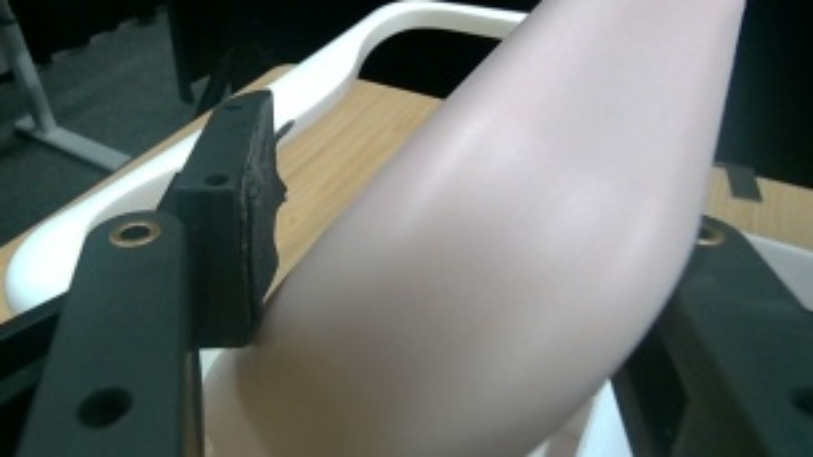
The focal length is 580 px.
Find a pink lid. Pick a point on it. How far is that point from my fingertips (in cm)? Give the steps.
Where the fingertips would meet: pixel (365, 129), depth: about 10.8 cm
Pink lid: pixel (548, 205), depth: about 6.6 cm
Forward = object depth - fingertip depth = 6.6 - 10.8 = -4.2 cm
Right of the fingertips: about 1.9 cm
Down from the fingertips: about 1.1 cm
Straight-line distance = sqrt(forward^2 + right^2 + down^2) = sqrt((-4.2)^2 + 1.9^2 + 1.1^2) = 4.7 cm
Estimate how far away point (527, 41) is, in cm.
9.0
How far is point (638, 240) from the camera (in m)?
0.064
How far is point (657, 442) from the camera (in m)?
0.068
